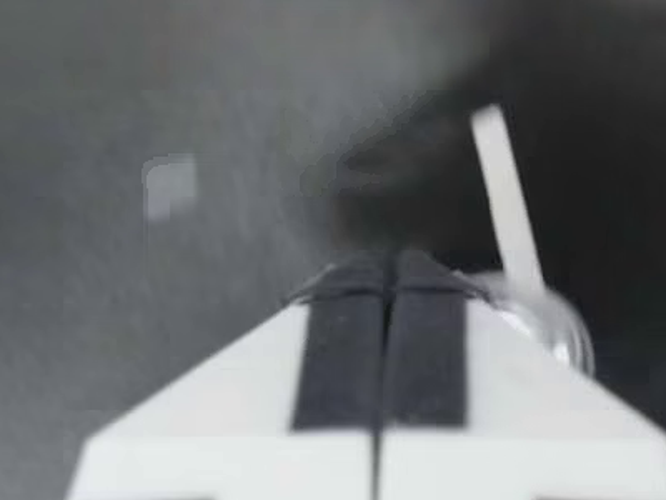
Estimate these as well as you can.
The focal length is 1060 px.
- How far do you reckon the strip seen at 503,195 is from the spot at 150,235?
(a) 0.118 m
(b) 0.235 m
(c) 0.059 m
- a
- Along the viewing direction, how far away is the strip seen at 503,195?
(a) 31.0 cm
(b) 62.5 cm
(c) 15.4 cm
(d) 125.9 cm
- a
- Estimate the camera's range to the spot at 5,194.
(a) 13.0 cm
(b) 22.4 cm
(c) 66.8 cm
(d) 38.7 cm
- d
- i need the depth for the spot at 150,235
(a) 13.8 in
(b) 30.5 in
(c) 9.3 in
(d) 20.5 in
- a
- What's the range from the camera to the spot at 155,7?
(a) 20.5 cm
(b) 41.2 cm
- b
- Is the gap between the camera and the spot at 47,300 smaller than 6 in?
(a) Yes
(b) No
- b
